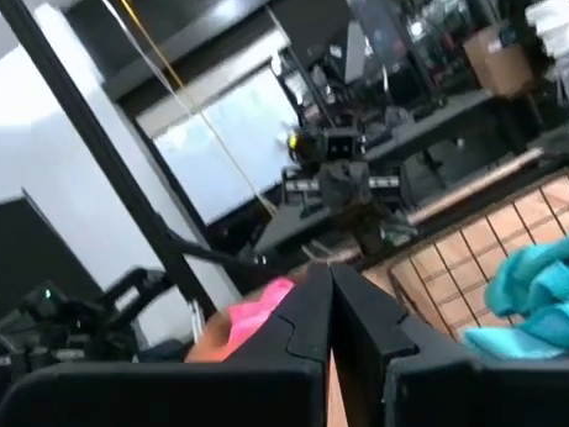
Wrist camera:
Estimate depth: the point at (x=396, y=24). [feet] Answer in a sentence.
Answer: In camera coordinates, the point at (x=396, y=24) has a depth of 3.7 feet.
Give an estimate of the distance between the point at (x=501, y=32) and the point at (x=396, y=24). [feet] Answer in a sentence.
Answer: Between the point at (x=501, y=32) and the point at (x=396, y=24), the distance is 5.0 feet.
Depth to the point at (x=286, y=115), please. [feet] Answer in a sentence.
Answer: Looking through the camera, the point at (x=286, y=115) is about 12.3 feet away.
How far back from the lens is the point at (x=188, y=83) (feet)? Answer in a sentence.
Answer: The point at (x=188, y=83) is at a depth of 12.5 feet.
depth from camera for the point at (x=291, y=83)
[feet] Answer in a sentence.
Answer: From the viewpoint of this photo, the point at (x=291, y=83) is 12.2 feet away.
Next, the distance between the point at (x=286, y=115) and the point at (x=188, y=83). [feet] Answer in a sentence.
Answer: The distance of the point at (x=286, y=115) from the point at (x=188, y=83) is about 3.2 feet.
